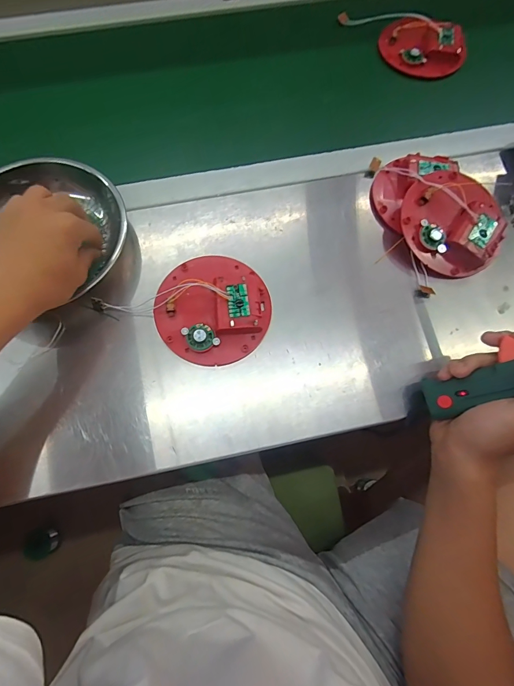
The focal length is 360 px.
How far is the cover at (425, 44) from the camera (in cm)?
50.9
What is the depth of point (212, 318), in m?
0.36
